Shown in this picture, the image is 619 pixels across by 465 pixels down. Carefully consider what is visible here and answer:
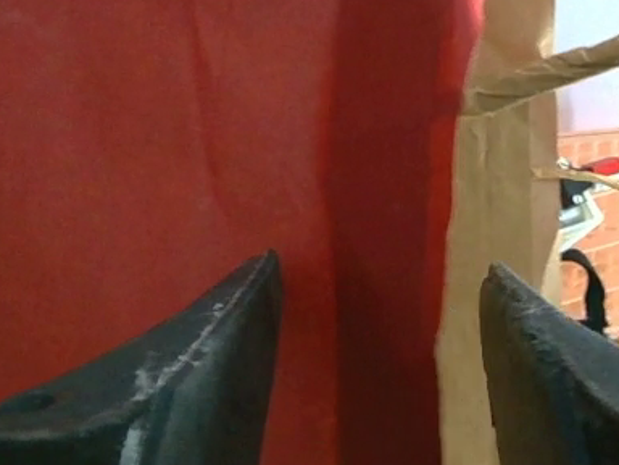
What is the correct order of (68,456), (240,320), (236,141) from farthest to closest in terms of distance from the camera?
(236,141)
(240,320)
(68,456)

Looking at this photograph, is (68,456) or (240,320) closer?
(68,456)

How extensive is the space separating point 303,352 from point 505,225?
54mm

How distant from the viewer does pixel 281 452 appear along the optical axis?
15.9cm

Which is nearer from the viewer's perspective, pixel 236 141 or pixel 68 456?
pixel 68 456

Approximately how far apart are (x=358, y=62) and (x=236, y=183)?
4.0cm

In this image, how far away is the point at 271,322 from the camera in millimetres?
141

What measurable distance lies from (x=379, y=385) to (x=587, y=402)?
8.6 cm

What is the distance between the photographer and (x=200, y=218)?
0.166 m

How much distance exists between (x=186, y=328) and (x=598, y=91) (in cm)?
71.5

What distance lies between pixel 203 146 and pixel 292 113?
0.022m

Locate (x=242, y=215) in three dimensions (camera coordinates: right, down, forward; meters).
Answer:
(-0.015, -0.004, 0.164)

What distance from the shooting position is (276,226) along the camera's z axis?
163 millimetres

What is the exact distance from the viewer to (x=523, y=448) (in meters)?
0.096

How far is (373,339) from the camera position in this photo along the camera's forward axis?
0.158m

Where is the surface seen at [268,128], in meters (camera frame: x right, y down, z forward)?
(-0.009, -0.024, 0.164)

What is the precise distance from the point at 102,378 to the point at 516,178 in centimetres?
9.2

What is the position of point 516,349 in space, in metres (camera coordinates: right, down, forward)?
(0.030, 0.017, 0.100)

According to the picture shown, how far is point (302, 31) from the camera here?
162mm

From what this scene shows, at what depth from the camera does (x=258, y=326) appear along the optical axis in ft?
0.424

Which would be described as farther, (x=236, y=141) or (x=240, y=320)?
(x=236, y=141)

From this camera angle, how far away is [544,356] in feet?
0.299

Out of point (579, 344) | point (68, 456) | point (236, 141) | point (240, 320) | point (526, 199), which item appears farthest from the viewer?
point (236, 141)
